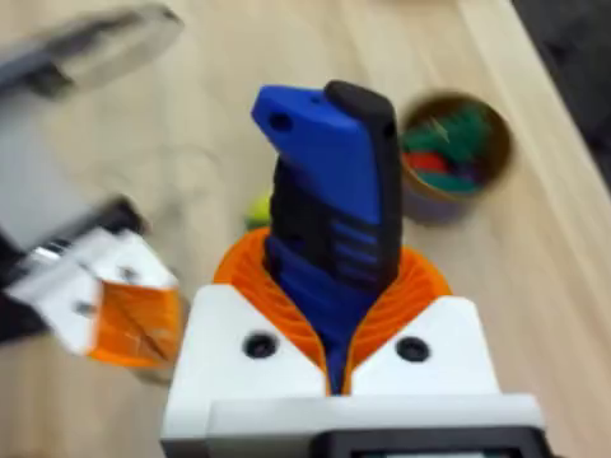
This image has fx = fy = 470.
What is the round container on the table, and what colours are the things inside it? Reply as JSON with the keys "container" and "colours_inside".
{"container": "cup", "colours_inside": ["green", "red"]}
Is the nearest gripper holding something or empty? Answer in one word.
Holding
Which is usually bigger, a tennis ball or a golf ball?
A tennis ball.
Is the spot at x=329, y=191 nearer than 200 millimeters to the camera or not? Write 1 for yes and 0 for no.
1
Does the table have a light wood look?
Yes, it looks like light wood.
